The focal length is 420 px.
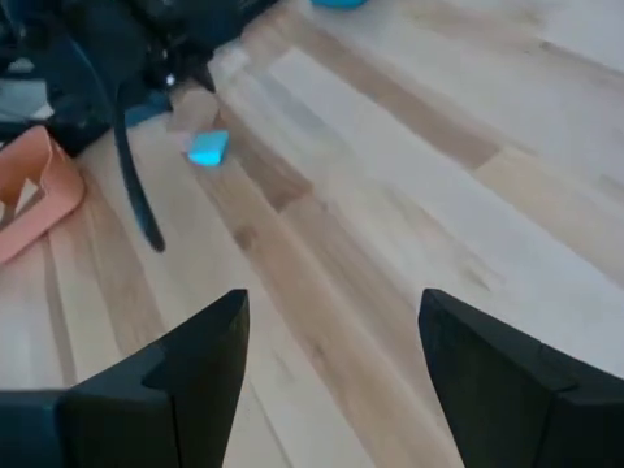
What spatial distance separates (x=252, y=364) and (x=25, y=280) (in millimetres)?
307

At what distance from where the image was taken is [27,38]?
0.22m

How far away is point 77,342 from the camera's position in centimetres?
37.2

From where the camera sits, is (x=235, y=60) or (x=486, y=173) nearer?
(x=486, y=173)

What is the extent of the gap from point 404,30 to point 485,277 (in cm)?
27.6

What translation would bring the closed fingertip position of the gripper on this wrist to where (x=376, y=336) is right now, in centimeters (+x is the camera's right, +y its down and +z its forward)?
(3.6, 4.8, 17.2)

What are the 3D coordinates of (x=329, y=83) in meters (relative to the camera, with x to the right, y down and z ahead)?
(0.017, -0.151, 0.425)

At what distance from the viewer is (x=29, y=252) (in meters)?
0.47

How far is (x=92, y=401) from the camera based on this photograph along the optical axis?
3.8 cm

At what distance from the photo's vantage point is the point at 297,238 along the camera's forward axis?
34.4cm

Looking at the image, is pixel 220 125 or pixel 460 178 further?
pixel 220 125

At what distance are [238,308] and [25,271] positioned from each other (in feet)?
1.54

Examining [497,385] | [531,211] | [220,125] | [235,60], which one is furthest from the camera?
[235,60]

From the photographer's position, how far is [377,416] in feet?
0.84

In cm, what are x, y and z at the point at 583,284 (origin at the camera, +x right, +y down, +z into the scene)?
(16.1, 3.0, 25.4)

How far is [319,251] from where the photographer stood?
1.085 ft

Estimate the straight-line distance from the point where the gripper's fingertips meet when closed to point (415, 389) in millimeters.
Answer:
174

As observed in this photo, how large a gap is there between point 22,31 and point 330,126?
0.811 ft

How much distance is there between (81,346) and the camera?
0.37 metres

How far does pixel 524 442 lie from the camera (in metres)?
0.07

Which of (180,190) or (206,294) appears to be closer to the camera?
(206,294)

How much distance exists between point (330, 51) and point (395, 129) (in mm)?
146

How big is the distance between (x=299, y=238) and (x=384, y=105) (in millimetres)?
147

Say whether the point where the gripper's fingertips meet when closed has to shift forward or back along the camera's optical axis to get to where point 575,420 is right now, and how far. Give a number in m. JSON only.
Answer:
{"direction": "back", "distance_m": 0.053}

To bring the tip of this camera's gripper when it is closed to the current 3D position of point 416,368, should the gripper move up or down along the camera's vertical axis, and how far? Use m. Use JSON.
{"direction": "down", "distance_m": 0.064}

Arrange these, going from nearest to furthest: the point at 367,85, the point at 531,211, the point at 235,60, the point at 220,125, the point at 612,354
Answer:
the point at 612,354
the point at 531,211
the point at 367,85
the point at 220,125
the point at 235,60

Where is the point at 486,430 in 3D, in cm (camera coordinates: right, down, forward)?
(3.2, 3.6, 7.7)
